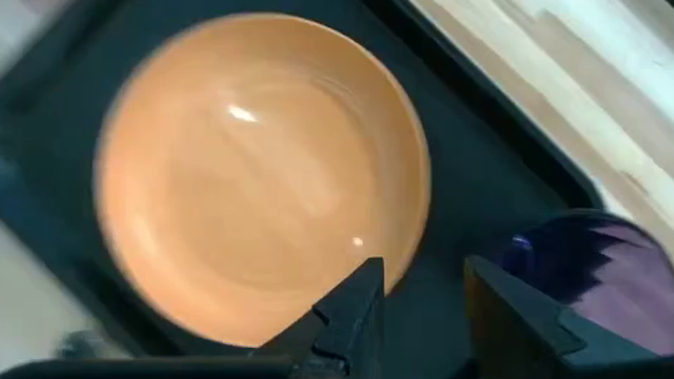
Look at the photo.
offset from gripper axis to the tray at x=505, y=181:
Right 8.3 cm, down 4.4 cm.
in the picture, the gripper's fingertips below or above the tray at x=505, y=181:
Below.
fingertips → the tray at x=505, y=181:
24.0 cm.
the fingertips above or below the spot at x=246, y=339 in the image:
Above.
